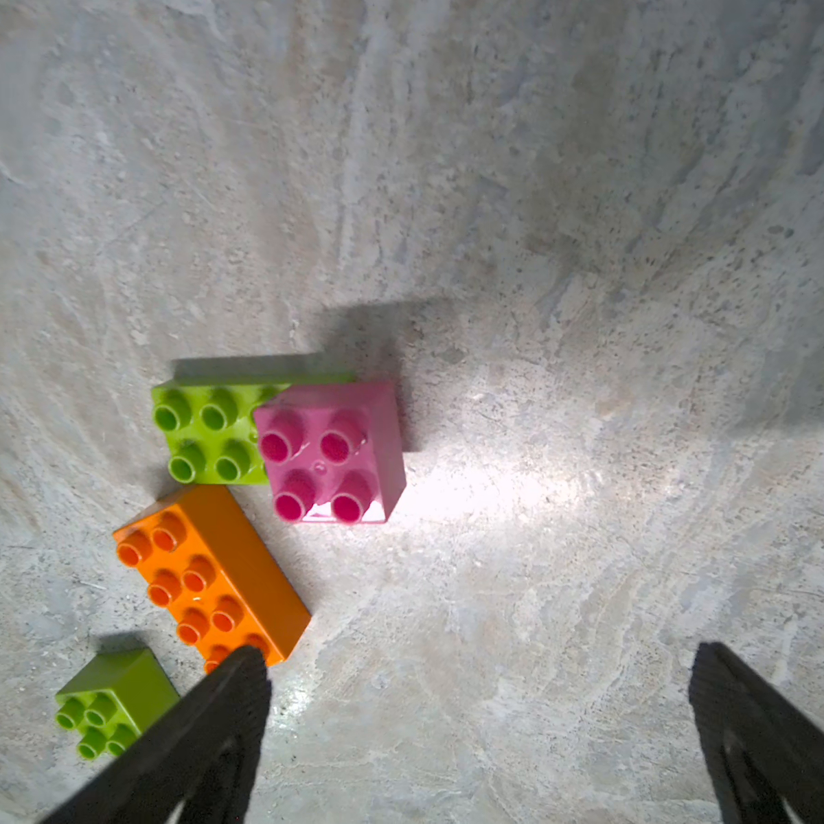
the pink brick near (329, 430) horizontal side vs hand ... left
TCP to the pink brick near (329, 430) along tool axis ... 37 mm
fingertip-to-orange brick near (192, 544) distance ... 109 mm
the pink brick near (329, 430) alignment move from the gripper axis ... 36 mm left and 32 mm up
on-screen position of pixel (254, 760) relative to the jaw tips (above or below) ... below
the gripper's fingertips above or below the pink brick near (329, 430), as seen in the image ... below
